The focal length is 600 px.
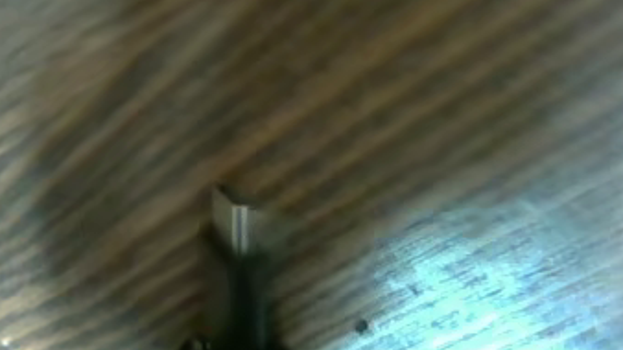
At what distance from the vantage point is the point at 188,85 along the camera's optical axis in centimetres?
7.6

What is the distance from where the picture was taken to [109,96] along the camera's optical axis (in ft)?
0.253

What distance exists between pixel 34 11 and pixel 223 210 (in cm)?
3.7

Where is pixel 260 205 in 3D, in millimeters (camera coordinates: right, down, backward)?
(-7, 4, -84)

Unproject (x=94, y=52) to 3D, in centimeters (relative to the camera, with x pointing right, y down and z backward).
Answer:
(-2.8, -1.6, -7.5)

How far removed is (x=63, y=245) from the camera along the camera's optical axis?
0.088m

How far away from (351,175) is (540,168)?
25 mm

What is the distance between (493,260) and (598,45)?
0.105 ft

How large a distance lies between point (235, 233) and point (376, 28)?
35mm

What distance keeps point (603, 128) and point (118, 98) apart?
0.062m

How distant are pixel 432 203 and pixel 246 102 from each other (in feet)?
0.095

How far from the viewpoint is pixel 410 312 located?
92mm

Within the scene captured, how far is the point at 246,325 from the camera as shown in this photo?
93mm

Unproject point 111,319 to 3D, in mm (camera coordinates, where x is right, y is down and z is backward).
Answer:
(-32, 23, -94)

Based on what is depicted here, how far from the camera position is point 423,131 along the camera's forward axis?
0.259ft

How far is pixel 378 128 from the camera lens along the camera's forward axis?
0.259ft

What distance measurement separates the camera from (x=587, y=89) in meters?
0.077

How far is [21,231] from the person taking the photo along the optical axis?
0.285ft

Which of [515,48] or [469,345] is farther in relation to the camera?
[469,345]
